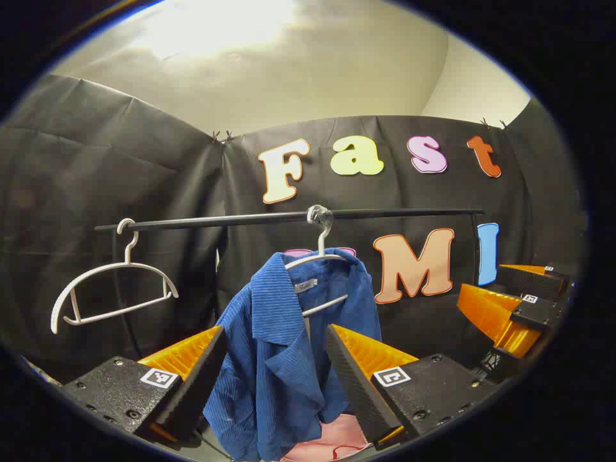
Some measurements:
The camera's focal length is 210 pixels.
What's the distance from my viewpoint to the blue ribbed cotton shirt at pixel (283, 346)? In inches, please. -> Maybe 7.6 in.
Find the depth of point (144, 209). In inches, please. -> It's 20.9 in away.
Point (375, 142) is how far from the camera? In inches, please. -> Somewhere near 32.1 in.
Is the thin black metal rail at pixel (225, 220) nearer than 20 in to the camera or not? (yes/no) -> yes
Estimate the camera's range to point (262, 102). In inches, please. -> About 58.8 in from the camera.
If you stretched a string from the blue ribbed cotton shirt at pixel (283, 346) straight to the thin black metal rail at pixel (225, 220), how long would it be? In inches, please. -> Approximately 8.8 in.
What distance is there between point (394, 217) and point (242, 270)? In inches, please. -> Straight line: 26.6 in.
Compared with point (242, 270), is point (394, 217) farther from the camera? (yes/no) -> no
